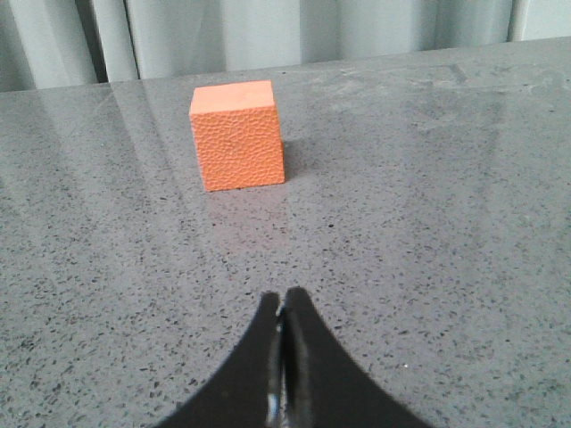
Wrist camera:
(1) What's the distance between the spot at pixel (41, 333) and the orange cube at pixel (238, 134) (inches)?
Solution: 6.4 in.
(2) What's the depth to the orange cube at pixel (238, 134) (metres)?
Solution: 0.299 m.
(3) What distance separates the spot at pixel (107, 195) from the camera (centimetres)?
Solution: 32.8 cm.
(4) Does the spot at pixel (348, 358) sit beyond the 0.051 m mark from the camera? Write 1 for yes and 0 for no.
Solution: 1
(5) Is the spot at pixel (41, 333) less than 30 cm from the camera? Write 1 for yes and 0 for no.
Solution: 1
